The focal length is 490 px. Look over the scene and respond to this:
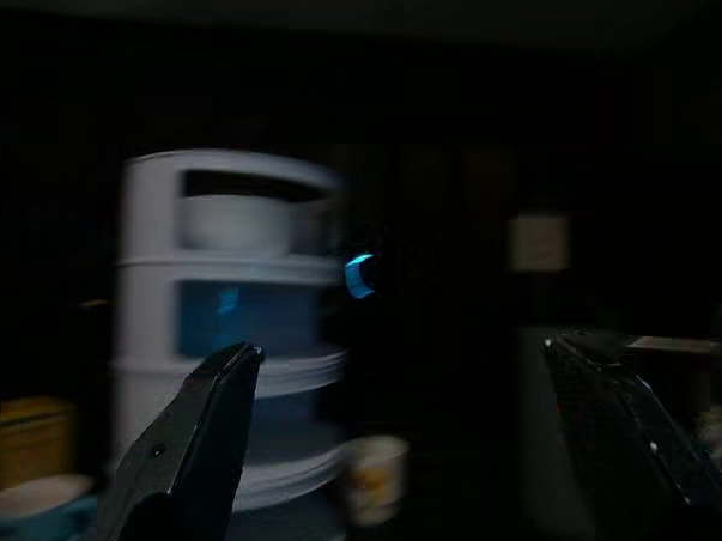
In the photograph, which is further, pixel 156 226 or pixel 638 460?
pixel 156 226

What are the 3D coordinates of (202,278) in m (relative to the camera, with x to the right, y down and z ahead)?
(-0.139, 0.007, 0.429)

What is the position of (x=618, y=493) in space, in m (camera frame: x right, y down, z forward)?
(0.040, 0.035, 0.075)

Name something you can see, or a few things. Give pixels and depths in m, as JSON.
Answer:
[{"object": "small cup", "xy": [372, 475], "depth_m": 0.568}]

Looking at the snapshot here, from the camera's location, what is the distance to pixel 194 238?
44.4 cm

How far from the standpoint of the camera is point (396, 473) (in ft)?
1.961

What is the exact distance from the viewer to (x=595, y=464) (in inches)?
3.24

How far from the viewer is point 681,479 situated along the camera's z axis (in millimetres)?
65

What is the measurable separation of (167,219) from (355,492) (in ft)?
1.218

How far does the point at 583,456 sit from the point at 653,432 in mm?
20

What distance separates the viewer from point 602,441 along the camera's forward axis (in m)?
0.080

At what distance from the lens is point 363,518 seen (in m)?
0.565

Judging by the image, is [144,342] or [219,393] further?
[144,342]

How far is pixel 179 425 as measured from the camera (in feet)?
0.250

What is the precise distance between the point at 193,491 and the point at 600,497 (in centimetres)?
6.6

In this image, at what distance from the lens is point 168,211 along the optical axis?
442 millimetres

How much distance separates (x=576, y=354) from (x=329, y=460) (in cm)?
45.7
